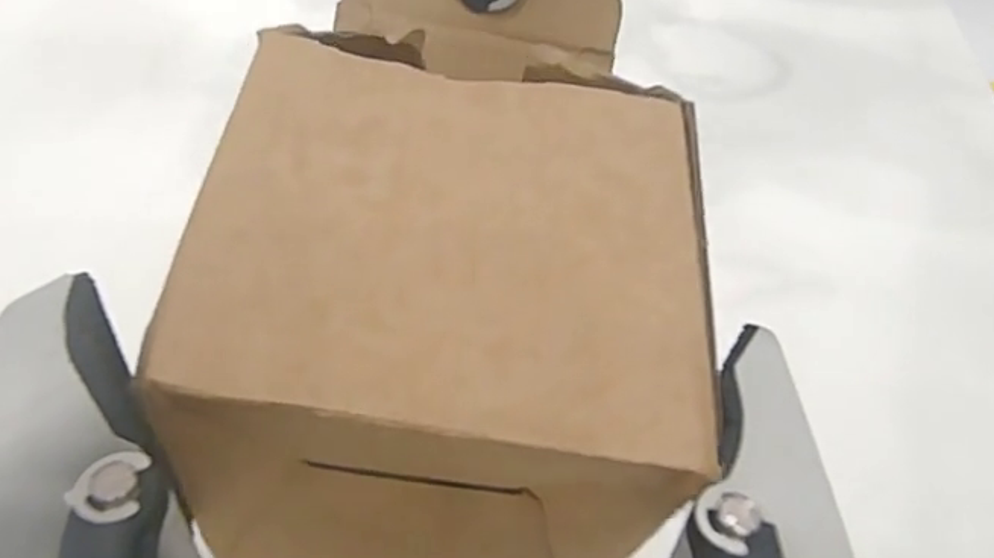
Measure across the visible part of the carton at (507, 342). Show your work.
True span ≈ 7.7 cm
Edge pixels: (165, 284), (712, 377)
Span in pixels = √((712 - 165)² + (377 - 284)²) = 555 px
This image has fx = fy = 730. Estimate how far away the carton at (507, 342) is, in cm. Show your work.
Depth = focal length · true span / span in pixels = 730 · 7.7 / 555 = 10.1 cm
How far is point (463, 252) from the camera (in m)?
0.110
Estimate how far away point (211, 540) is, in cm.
14.0
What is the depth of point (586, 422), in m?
0.093
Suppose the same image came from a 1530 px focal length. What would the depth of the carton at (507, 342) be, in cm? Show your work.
Depth = focal length · true span / span in pixels = 1530 · 7.7 / 555 = 21.2 cm
